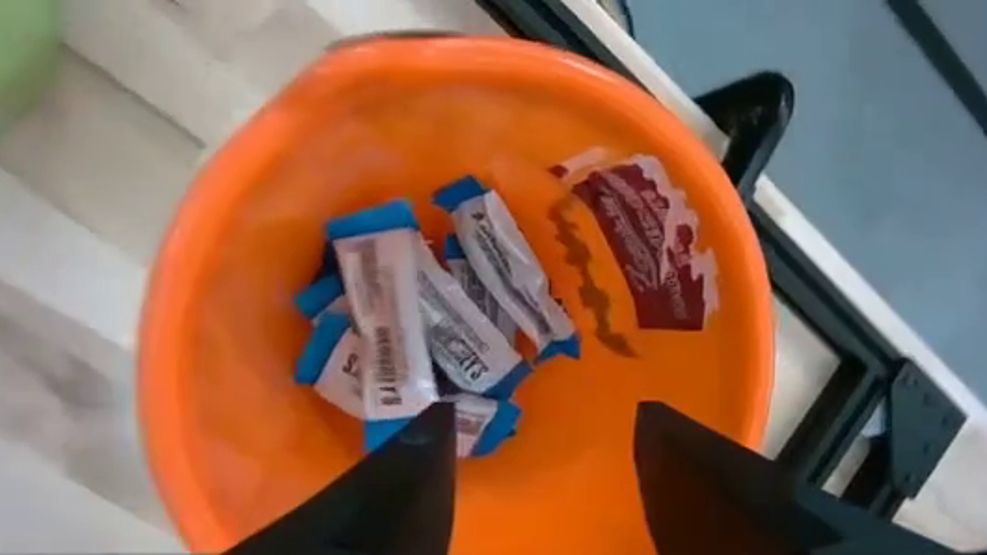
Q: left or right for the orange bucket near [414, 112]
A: left
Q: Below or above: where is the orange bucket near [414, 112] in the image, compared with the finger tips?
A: above
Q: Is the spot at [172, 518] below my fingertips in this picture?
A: yes
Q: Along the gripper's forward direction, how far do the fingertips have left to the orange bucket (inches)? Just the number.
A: 3.1
